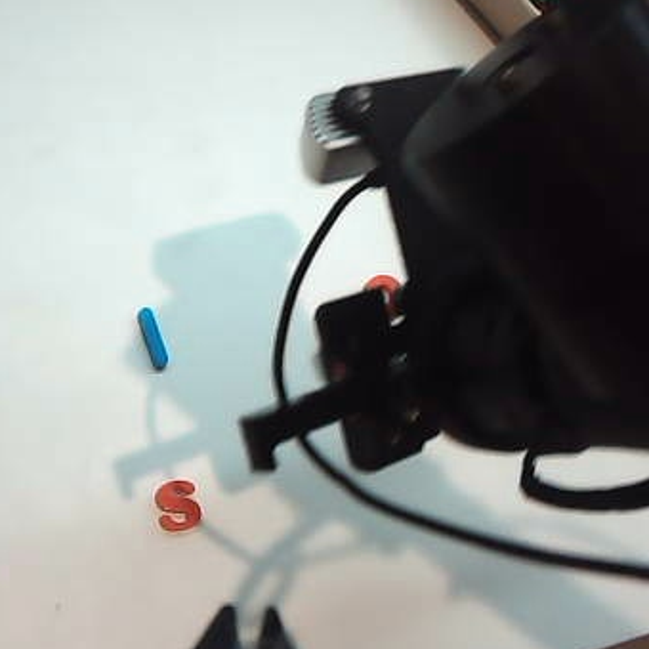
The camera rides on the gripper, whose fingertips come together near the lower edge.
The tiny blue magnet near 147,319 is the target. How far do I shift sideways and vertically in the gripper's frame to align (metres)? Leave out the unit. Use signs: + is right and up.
-0.09, -0.15
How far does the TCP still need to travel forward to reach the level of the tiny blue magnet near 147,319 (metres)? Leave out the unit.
0.31
